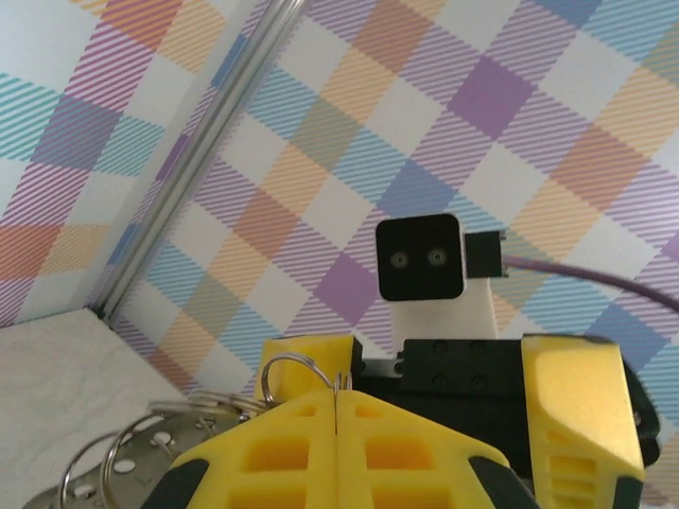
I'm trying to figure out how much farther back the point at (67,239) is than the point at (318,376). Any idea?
18 inches farther.
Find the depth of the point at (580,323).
Roughly 23 inches.
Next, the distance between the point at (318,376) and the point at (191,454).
Somewhere around 3 inches.
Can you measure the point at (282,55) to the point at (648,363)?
Approximately 28 inches.
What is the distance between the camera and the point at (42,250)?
I'd estimate 22 inches.
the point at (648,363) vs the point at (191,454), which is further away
The point at (648,363) is more distant.
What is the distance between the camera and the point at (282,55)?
It's about 26 inches away.
